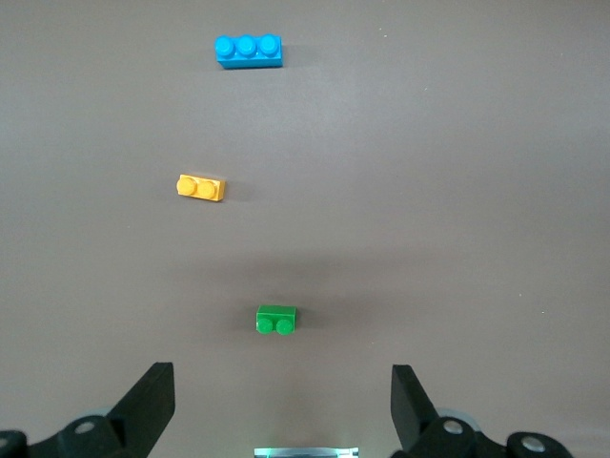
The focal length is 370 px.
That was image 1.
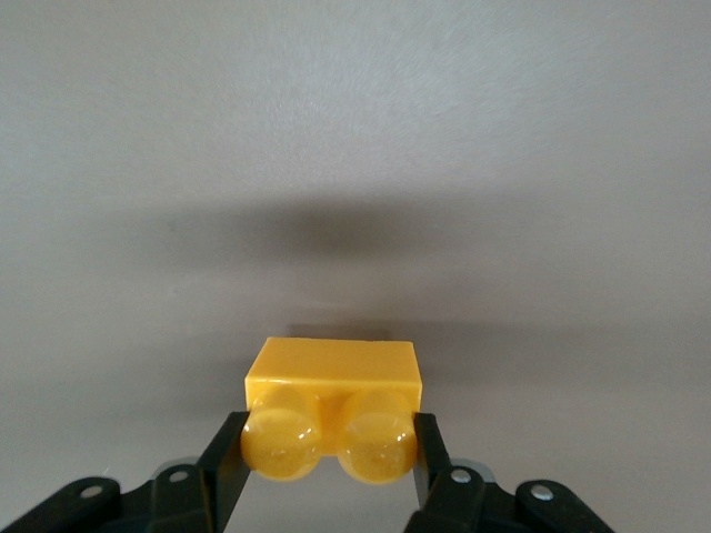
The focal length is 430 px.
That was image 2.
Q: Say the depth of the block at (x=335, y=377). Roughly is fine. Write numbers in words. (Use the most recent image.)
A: fifteen centimetres
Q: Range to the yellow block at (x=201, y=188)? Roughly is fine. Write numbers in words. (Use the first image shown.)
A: fifty-six centimetres
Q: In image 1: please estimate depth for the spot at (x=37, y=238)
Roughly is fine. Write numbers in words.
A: sixty-two centimetres
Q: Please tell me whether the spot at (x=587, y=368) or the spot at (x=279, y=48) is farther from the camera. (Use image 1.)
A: the spot at (x=587, y=368)
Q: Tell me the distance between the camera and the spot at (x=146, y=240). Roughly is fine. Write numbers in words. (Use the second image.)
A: twenty centimetres
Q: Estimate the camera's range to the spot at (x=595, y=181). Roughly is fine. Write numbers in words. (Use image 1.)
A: sixty centimetres
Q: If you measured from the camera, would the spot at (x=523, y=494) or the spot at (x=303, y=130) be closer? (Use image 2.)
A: the spot at (x=523, y=494)
